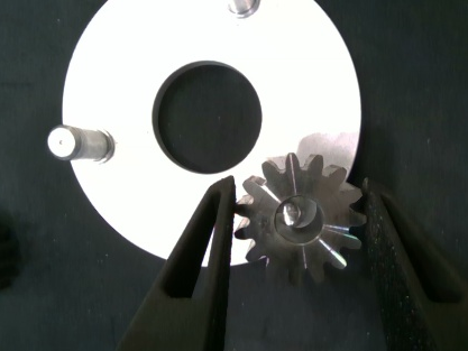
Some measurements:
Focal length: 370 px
> Could a parallel gripper set to 1 inch close around the short white-silver cylindrical peg near 76,144? True or false?
True
> Find the distance between the short white-silver cylindrical peg near 76,144 and the camera. Answer in inches. Use a full sentence.
In camera coordinates, the short white-silver cylindrical peg near 76,144 has a depth of 6 inches.
> Work out how long the short white-silver cylindrical peg near 76,144 is. Answer in inches. Use a full sentence.
The estimate for the length of the short white-silver cylindrical peg near 76,144 is 1 inch.
